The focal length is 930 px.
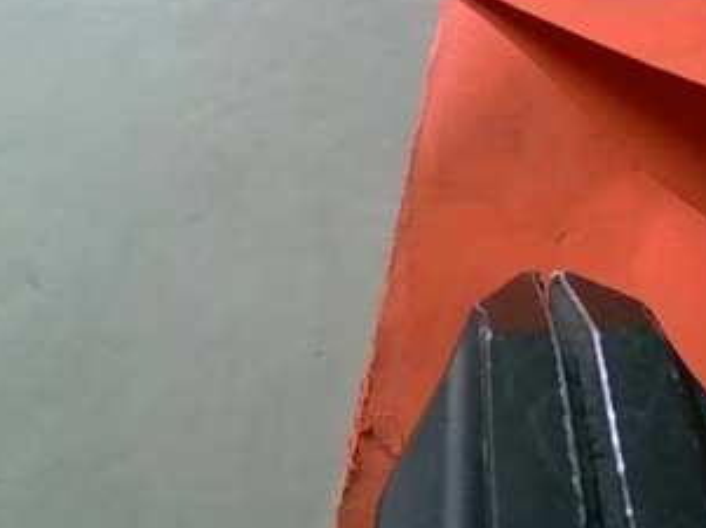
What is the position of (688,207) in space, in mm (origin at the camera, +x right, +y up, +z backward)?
(40, 7, -106)

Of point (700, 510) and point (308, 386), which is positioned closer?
point (700, 510)

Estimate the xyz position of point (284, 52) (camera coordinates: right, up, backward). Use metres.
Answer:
(-0.009, 0.028, -0.125)

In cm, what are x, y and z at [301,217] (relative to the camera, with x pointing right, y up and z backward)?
(-0.6, 0.6, -11.1)

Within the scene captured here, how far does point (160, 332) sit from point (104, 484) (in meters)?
0.02

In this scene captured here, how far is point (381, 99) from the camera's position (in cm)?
12.1

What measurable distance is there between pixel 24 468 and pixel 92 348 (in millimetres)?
14

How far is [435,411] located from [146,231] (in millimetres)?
49

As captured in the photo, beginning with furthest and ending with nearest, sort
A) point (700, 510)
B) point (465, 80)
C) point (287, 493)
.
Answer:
point (465, 80) > point (287, 493) > point (700, 510)

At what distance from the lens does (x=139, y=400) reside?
9.9 cm

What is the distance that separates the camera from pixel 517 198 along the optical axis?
11.0cm

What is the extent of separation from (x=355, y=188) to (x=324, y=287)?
1.4cm

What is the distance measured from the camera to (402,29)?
0.13m

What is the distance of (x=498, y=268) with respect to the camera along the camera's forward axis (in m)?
0.10

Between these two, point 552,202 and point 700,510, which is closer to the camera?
point 700,510

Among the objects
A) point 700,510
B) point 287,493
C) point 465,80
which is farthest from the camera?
point 465,80

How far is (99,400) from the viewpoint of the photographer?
0.326 feet

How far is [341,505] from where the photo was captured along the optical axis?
3.59 inches

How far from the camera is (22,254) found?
0.11 m

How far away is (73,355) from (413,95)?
0.172ft

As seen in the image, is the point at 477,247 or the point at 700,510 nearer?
the point at 700,510

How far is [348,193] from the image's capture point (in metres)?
0.11

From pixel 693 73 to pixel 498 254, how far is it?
33 mm
